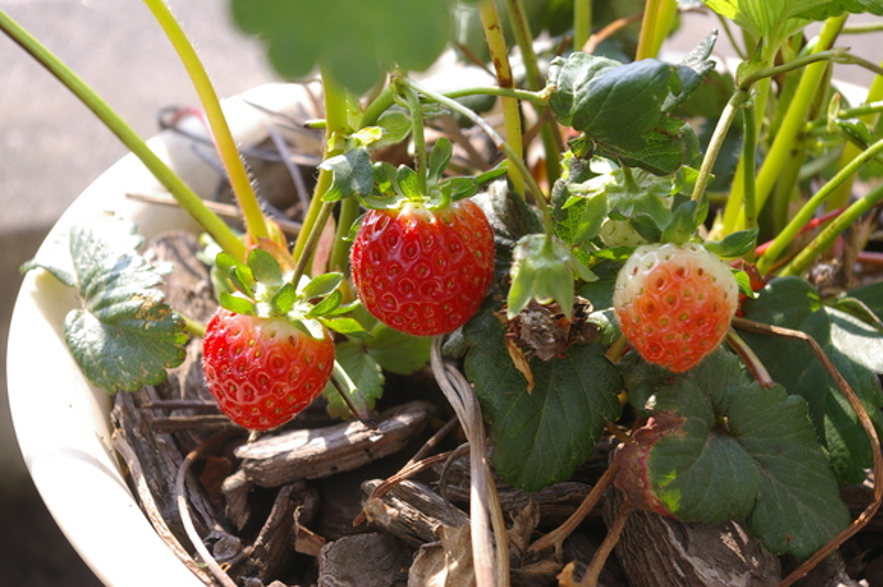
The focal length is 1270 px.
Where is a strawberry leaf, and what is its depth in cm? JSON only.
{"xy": [729, 453], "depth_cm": 27.0}
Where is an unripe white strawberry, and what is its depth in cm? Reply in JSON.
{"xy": [675, 303], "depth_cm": 24.6}
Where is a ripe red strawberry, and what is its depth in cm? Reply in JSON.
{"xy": [423, 265], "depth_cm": 26.3}
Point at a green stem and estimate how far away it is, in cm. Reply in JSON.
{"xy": [795, 113], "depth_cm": 33.0}
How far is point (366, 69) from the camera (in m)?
0.213
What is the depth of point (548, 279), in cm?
23.9
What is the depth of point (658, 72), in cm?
24.4
